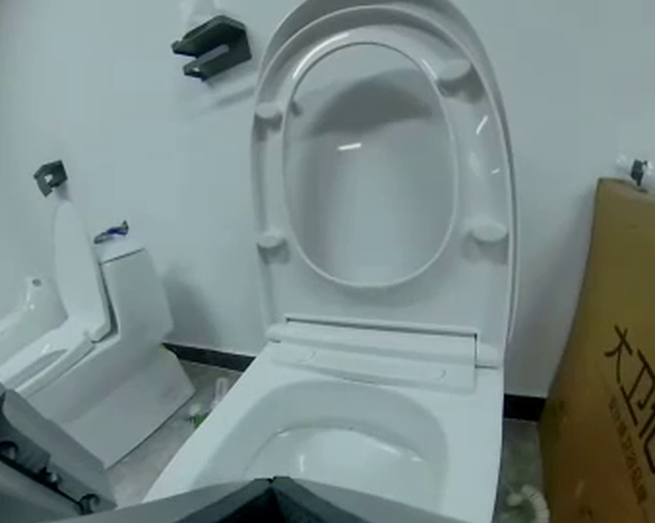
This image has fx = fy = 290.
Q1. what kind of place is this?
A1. a room with toilets along a white wall

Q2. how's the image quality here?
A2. a bit soft and grainy, but well lit

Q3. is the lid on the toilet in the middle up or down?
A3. it's up, leaning back toward the wall.

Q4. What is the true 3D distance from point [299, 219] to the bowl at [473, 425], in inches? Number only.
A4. 15

